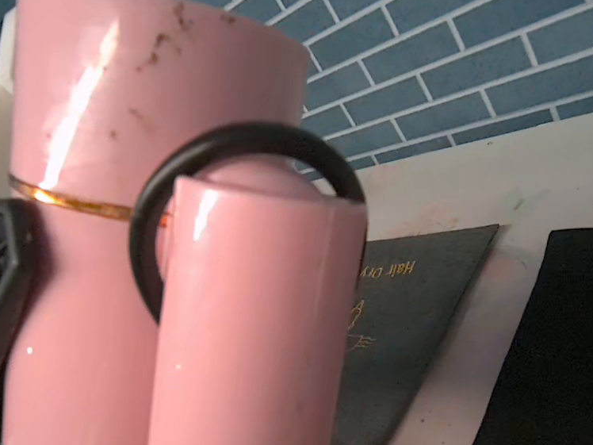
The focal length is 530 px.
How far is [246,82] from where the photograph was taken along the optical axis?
107 mm

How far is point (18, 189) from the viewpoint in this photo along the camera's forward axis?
0.379 ft

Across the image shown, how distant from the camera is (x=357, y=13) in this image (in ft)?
2.037

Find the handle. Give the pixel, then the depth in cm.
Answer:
(237, 405), 8.2 cm

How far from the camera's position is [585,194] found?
46.1 centimetres

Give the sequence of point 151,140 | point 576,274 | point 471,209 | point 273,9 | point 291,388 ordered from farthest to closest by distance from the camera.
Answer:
point 273,9
point 471,209
point 576,274
point 151,140
point 291,388

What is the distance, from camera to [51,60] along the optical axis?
10.6cm

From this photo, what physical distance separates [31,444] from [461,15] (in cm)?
55.4

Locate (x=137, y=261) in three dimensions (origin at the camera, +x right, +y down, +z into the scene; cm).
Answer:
(-2.9, 0.7, 9.7)

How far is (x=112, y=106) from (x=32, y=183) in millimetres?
25

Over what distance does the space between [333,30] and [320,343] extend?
61.0 cm

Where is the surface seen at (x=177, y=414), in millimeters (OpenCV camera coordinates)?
(-19, 29, 85)

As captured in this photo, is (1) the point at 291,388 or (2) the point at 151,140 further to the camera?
(2) the point at 151,140

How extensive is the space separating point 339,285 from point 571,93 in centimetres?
55.7

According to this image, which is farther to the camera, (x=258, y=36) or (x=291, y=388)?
(x=258, y=36)

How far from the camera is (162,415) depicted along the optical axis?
0.285 feet

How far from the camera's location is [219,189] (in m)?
0.082

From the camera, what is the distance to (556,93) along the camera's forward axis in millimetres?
563
